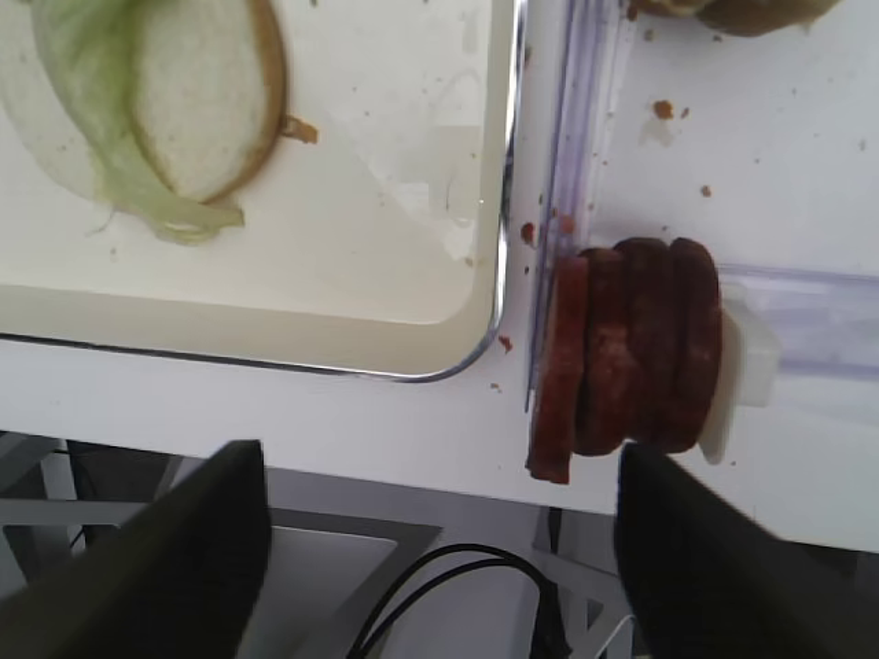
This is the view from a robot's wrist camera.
How distant is the lettuce from the gripper fingertips?
A. 154 mm
B. 50 mm
C. 28 mm
D. 88 mm
A. 154 mm
